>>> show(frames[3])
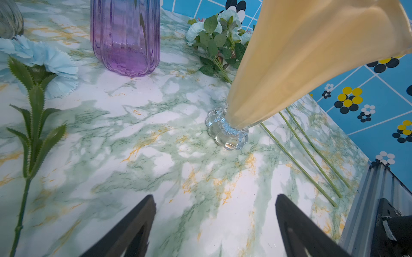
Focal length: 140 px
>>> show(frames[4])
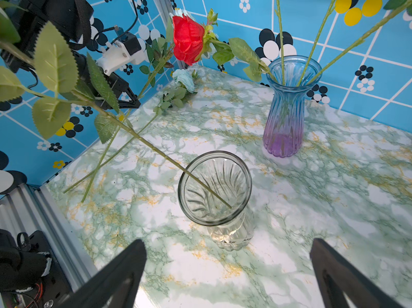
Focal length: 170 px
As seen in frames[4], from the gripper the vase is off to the right.
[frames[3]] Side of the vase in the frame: left.
